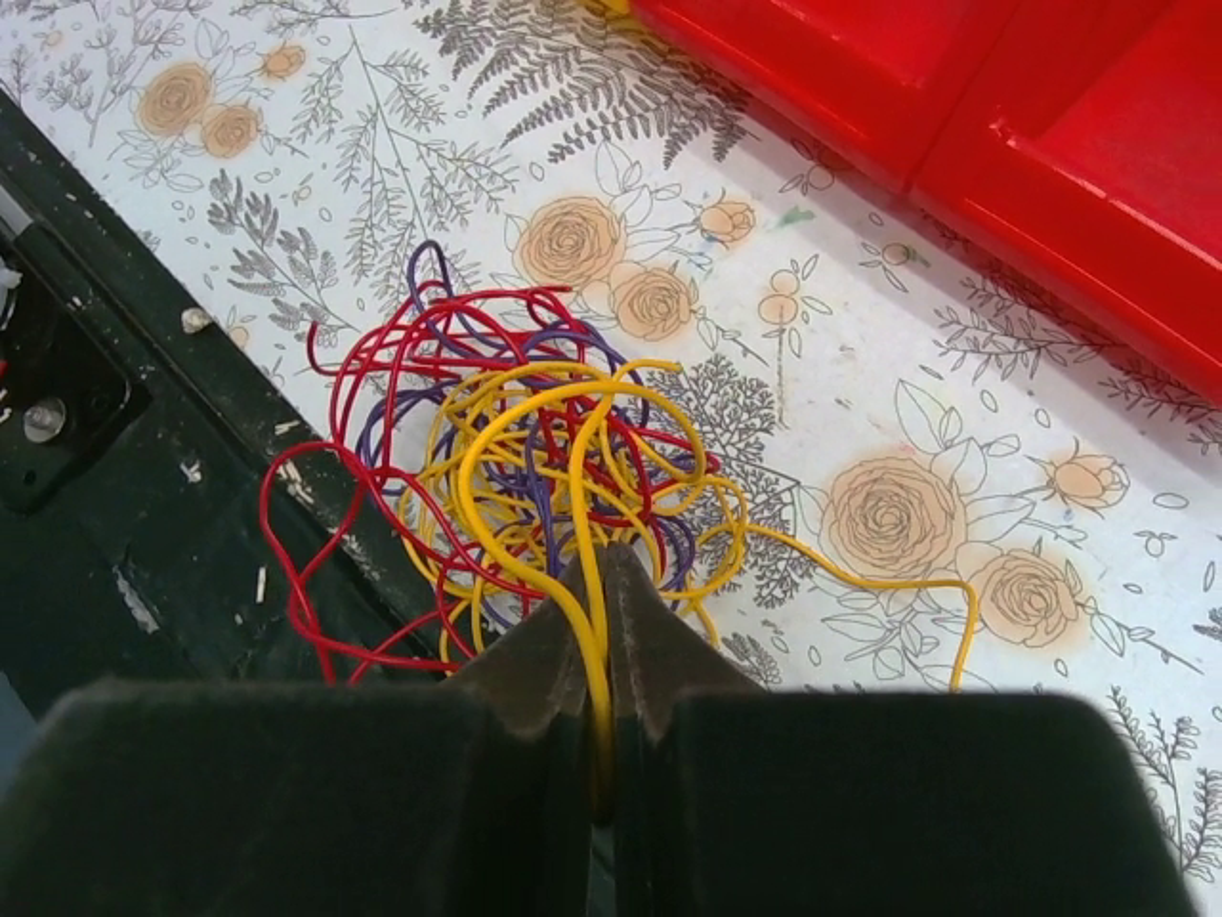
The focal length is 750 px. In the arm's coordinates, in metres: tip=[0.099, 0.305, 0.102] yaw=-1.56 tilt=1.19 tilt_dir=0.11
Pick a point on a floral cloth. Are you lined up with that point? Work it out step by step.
Floral cloth: at (909, 409)
Spot straight below the gripper: (675, 613)
Error right in the picture ≈ 0.075 m
Error up in the picture ≈ 0.060 m
Picture right, in the arm's axes = (cos(yaw), sin(yaw)) = (cos(-1.56), sin(-1.56)) = (0.011, -1.000)
Picture up, in the arm's axes = (-sin(yaw), cos(yaw)) = (1.000, 0.011)
Move = error right × picture right + error up × picture up = 0.075 × (0.011, -1.000) + 0.060 × (1.000, 0.011) = (0.061, -0.074) m
Goal = tip + move = (0.099, 0.305) + (0.061, -0.074) = (0.160, 0.231) m
Length of the move = √(0.061² + (-0.074)²) = 0.096 m
Lined up (within 0.02 m)? 0.096 ≥ 0.02, so no
